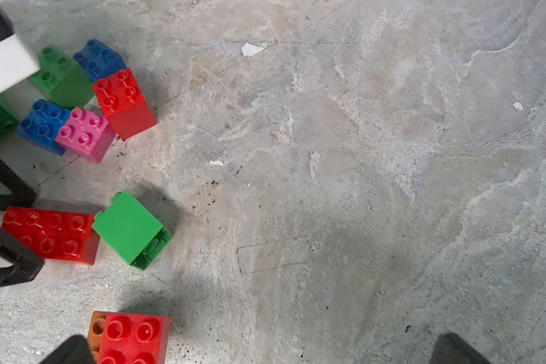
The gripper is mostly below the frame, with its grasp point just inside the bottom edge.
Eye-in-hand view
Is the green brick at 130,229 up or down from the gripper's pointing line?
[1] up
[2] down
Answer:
2
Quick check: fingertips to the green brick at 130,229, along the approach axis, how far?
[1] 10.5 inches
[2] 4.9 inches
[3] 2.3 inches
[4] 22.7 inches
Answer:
2
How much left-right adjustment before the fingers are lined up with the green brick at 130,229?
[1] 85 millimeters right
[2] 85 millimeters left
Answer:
2
